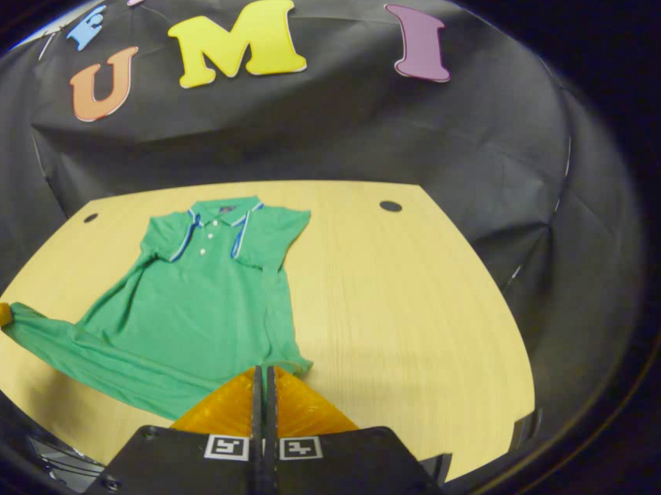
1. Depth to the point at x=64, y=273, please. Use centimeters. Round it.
I'd estimate 29 cm.
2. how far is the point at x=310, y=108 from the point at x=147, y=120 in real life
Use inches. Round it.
About 18 in.
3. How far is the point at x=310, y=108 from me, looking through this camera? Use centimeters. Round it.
Close to 53 cm.
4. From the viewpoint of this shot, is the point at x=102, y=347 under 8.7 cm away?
no
